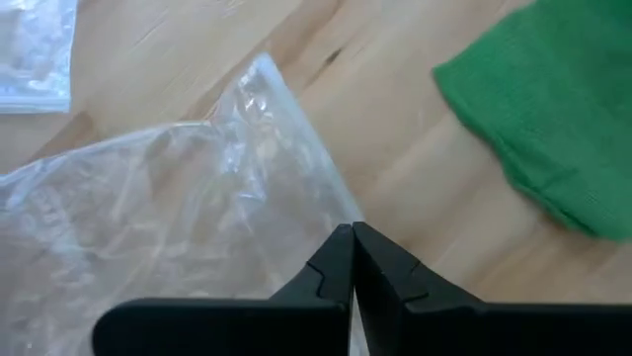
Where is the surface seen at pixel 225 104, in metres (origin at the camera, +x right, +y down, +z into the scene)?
(-0.047, -0.039, 0.163)

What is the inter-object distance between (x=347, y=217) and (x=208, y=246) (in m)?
0.070

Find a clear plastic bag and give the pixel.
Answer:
(169, 207)

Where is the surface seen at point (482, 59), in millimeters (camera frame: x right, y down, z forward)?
(79, -58, 153)

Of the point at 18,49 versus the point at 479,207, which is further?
the point at 18,49

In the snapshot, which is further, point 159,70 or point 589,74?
point 159,70

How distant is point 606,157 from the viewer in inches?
5.74

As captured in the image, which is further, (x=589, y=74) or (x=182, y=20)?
(x=182, y=20)

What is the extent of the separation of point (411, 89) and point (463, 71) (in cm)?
2.6

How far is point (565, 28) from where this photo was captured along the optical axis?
14.9cm

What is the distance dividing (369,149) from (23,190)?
18.4 centimetres

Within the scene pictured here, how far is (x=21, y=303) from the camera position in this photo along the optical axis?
16.5 cm

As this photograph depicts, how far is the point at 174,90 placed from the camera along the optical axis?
0.559 feet

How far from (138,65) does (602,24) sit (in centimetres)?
23.0

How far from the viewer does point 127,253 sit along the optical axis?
0.529 ft

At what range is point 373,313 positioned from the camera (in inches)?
2.95

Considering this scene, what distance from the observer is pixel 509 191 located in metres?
0.152

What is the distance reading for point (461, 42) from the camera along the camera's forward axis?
0.514 feet
